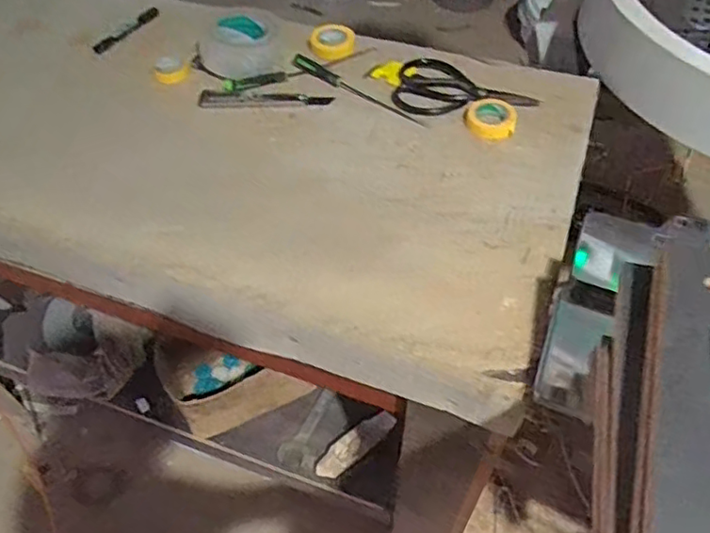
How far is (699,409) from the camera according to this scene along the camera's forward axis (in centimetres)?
39.7

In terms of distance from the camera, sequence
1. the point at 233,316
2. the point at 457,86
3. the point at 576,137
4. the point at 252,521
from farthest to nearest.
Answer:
the point at 252,521, the point at 457,86, the point at 576,137, the point at 233,316

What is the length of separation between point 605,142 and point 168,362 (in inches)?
61.81

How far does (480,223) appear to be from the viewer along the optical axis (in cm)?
70.4

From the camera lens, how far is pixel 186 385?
121.7 cm

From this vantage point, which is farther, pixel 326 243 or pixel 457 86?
pixel 457 86

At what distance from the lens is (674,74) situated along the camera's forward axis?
931 mm

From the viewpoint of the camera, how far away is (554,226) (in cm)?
69.8

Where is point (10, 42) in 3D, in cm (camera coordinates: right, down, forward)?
(-50.2, -32.6, 89.9)

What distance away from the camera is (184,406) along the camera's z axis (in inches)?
42.30

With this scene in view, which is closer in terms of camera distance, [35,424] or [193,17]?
[193,17]

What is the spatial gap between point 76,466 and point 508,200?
1275 mm

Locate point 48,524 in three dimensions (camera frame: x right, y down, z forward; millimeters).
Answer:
(-697, 586, 1400)

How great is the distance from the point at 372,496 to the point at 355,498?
0.034 m

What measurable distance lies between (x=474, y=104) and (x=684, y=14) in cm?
38.5

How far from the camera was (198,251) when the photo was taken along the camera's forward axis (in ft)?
2.278

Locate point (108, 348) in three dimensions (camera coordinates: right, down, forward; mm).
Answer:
(-492, 165, 1231)

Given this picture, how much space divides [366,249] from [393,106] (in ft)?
0.804

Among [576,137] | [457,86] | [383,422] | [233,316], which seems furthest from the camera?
[383,422]

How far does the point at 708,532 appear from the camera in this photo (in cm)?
35.9

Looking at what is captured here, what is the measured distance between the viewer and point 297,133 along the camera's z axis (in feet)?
2.691

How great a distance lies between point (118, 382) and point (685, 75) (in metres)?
1.138

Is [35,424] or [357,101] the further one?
[35,424]
